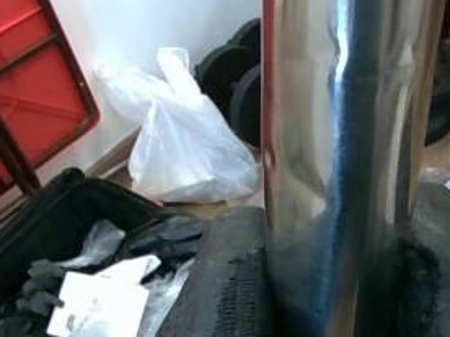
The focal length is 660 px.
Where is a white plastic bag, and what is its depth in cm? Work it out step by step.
Pixel: (188, 157)
Endpoints: (155, 76), (205, 202)
Size in the image = √((205 - 155)² + (202 - 76)²) = 136 px
True size ≈ 28.6 cm
Distance = focal length · true size / size in the image = 660 · 28.6 / 136 = 138.8 cm
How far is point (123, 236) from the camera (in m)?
1.046
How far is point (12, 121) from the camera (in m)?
1.251
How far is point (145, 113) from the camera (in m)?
1.403
